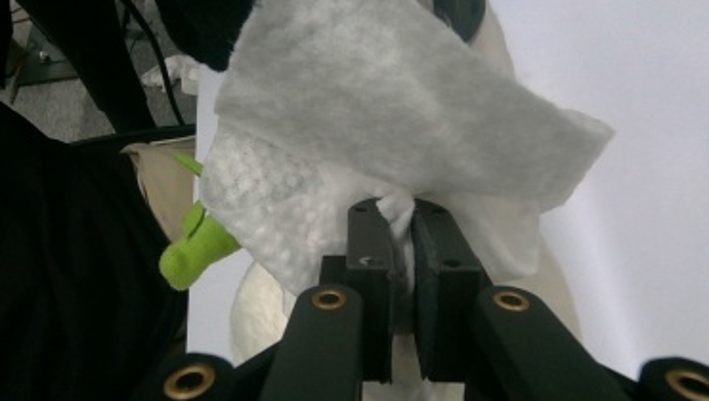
I need to know which of point (64, 94) and point (33, 239) is farther from the camera.
Point (64, 94) is farther.
I need to know which of point (8, 350) and point (669, 340) is farther from the camera.
Point (8, 350) is farther.
I need to know which of point (497, 319) and point (234, 147) is farther from the camera.
Point (234, 147) is farther.
How far away from the viewer does point (73, 272) sit?
That's 12.2 inches.
